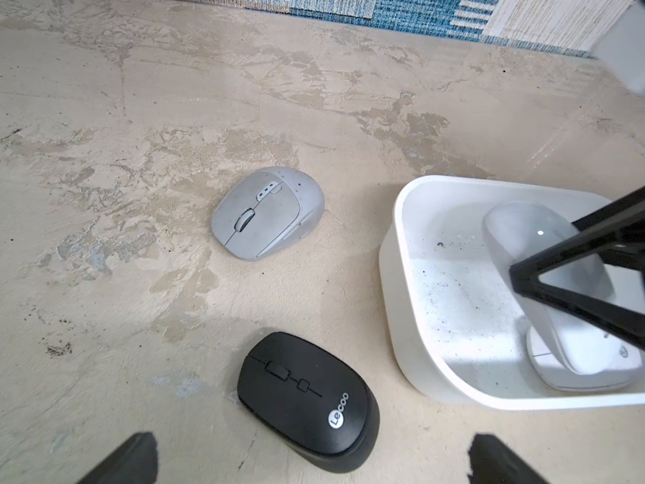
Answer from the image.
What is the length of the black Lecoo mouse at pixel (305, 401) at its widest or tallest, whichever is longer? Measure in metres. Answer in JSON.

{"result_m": 0.094}

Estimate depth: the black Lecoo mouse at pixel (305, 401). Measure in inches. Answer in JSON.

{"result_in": 7.8}

